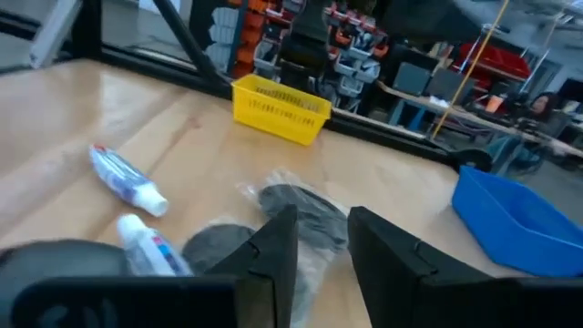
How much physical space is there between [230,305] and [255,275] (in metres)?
0.02

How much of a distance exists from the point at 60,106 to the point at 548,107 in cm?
324.7

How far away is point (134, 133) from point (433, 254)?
35.5 cm

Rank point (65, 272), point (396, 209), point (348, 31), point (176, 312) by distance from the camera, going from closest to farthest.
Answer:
point (176, 312) < point (65, 272) < point (396, 209) < point (348, 31)

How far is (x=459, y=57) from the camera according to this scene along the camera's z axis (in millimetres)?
3163

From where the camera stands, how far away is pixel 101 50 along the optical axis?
1.667 ft

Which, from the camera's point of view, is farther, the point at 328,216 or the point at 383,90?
the point at 383,90

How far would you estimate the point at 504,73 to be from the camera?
10.705ft

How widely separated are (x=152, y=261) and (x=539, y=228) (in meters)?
0.45

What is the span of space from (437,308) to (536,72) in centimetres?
476.5

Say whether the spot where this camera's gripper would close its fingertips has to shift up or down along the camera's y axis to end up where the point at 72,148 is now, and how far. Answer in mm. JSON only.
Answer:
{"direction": "up", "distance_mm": 37}

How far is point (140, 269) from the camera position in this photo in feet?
0.58

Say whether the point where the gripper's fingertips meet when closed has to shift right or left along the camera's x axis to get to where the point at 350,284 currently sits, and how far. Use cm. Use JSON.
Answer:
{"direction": "right", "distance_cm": 3.5}

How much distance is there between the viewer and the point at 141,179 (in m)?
0.24

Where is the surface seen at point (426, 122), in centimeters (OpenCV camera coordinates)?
(146.6, -49.5, 327.5)

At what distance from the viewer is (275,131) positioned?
1.496 ft

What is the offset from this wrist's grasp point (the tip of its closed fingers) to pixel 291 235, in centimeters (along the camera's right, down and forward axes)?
(-1.1, 0.0, -2.9)

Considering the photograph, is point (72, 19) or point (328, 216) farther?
point (72, 19)

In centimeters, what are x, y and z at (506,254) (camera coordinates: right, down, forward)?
(23.3, 9.6, 32.4)

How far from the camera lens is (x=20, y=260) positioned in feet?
0.45

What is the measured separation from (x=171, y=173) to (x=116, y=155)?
0.05m

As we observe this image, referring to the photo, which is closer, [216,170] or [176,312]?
[176,312]

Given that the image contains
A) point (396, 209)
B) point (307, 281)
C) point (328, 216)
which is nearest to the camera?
point (307, 281)

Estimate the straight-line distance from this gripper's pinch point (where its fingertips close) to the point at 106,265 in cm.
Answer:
11.6

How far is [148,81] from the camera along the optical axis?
1.648 feet

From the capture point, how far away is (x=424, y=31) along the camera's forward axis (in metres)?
0.25

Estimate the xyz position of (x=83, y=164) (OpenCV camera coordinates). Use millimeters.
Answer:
(-191, -3, 268)
